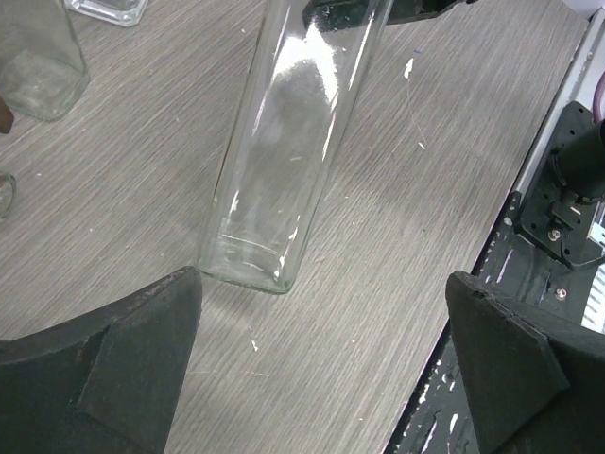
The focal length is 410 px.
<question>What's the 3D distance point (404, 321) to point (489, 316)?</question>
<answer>~8.5 inches</answer>
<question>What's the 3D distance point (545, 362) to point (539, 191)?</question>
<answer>~14.1 inches</answer>
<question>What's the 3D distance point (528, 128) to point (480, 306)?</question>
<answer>~15.2 inches</answer>
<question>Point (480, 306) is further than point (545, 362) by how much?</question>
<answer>~1.3 inches</answer>
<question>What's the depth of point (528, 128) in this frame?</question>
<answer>~16.6 inches</answer>
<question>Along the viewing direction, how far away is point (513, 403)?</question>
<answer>~3.6 inches</answer>
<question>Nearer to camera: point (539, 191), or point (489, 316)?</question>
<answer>point (489, 316)</answer>
